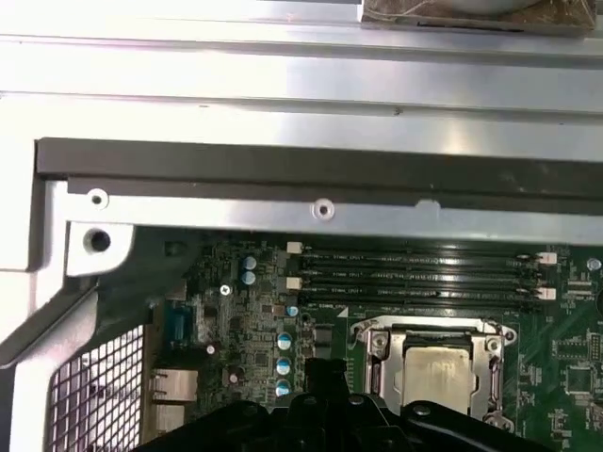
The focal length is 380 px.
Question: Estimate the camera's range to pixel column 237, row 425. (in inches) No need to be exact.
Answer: 4 in.

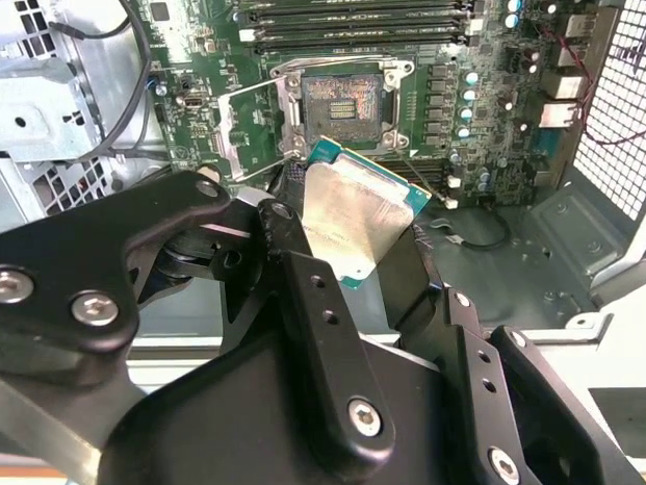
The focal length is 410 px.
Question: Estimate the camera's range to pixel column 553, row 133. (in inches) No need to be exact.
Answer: 12 in.

